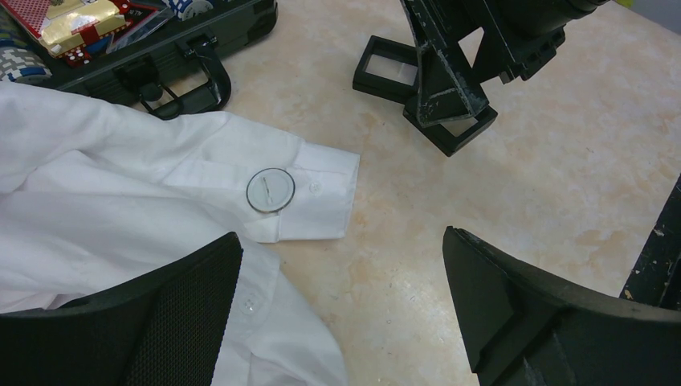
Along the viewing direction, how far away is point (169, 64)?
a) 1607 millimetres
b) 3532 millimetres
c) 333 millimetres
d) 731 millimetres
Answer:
c
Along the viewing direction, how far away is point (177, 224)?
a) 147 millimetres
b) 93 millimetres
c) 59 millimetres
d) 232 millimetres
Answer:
d
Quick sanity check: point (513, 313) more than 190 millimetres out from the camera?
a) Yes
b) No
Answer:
b
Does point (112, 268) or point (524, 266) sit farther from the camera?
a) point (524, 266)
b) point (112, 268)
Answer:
b
